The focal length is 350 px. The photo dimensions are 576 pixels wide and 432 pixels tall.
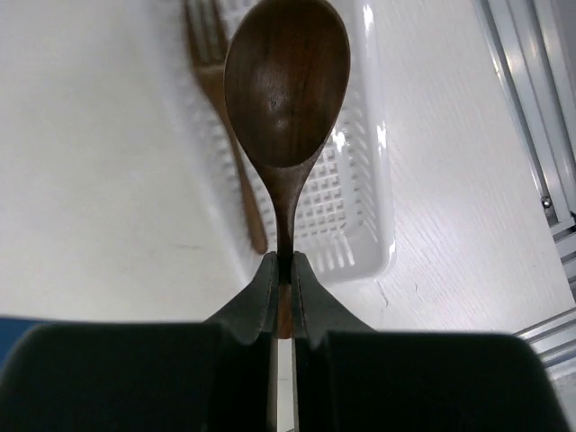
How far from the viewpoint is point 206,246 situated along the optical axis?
26.5cm

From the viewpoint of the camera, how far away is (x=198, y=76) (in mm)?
197

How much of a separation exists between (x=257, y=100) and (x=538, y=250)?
0.286 meters

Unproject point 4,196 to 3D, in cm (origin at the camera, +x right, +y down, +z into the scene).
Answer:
(-19.4, -1.7, 23.7)

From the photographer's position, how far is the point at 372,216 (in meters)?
0.254

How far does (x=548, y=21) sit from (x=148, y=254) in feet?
0.980

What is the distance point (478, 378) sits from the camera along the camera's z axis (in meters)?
0.030

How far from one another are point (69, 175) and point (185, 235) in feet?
0.280

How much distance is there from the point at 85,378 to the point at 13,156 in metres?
0.257

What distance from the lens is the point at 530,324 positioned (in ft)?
1.077

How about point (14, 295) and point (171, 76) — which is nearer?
point (171, 76)

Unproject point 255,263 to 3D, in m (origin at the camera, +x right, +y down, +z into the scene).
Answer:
(-0.026, 0.033, 0.275)

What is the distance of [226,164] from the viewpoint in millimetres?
232

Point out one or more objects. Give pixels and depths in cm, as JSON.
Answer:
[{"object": "spoon", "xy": [286, 81], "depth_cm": 10.1}, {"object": "fork", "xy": [213, 84], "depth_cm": 19.9}, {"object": "small white basket", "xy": [360, 226], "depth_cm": 26.1}]

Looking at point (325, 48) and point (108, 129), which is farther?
point (108, 129)

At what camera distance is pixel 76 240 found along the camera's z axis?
0.844ft

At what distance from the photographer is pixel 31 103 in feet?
0.685

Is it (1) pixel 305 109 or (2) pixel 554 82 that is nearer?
(1) pixel 305 109
